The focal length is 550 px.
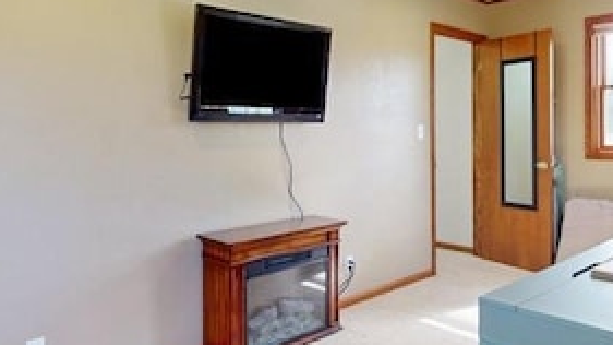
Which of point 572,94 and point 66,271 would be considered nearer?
point 66,271

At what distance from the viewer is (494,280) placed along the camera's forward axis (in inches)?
179

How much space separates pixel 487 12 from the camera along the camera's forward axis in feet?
16.8

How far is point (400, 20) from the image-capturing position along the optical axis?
14.1ft

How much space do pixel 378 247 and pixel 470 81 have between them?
2265 mm

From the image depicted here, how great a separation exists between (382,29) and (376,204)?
1.37m

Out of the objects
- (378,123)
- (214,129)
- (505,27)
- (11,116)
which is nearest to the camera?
(11,116)

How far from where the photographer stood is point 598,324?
4.48 feet

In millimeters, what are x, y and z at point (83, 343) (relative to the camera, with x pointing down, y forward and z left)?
(810, 2883, 1044)

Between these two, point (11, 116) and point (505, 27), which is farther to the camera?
point (505, 27)

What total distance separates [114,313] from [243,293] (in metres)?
0.64

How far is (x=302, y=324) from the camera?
3.47m

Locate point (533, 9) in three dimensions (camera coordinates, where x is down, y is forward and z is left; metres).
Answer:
(-1.53, 4.78, -2.14)

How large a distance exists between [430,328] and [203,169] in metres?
1.77

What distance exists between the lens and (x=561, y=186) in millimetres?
4683

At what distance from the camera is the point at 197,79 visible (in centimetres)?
308

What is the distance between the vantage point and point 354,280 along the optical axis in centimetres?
413

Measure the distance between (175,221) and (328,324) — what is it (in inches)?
46.6

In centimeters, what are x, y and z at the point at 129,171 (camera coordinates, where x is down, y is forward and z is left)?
(-2, 297, 88)

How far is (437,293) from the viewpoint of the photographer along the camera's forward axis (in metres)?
4.29

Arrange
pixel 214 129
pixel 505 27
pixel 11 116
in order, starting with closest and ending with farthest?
pixel 11 116
pixel 214 129
pixel 505 27

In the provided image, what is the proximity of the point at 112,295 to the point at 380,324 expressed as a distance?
1.69m

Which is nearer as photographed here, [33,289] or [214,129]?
[33,289]
